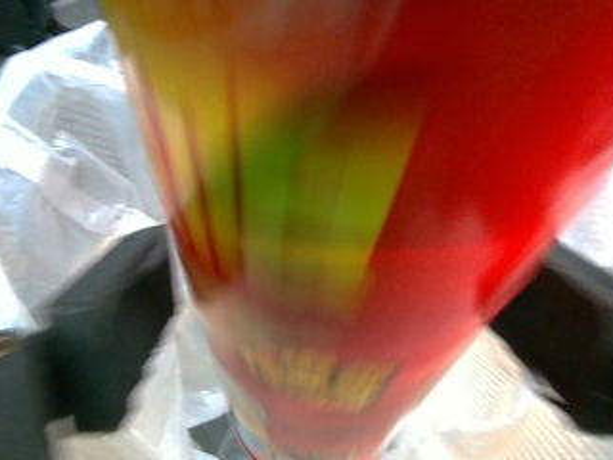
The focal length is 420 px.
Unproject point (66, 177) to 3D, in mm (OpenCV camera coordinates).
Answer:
(-84, -18, 143)

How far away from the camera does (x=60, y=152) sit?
13.9cm

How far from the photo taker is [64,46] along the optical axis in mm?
135

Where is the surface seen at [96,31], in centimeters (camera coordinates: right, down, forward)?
(-7.3, -6.9, 14.2)

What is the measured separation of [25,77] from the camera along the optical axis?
0.13m

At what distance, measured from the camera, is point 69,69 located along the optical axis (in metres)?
0.14

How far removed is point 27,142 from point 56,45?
0.120ft

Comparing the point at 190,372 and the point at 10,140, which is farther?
the point at 190,372

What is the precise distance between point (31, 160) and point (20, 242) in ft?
0.08

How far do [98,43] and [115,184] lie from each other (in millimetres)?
56

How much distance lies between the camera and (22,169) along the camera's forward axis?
0.12 metres

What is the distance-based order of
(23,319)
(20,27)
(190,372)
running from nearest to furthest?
1. (23,319)
2. (190,372)
3. (20,27)

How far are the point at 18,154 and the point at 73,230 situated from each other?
0.136ft

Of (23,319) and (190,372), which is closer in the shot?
(23,319)

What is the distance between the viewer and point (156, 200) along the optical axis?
20.1 cm

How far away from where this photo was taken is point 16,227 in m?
0.12

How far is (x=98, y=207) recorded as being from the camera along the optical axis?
0.545ft

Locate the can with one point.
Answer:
[389, 221]
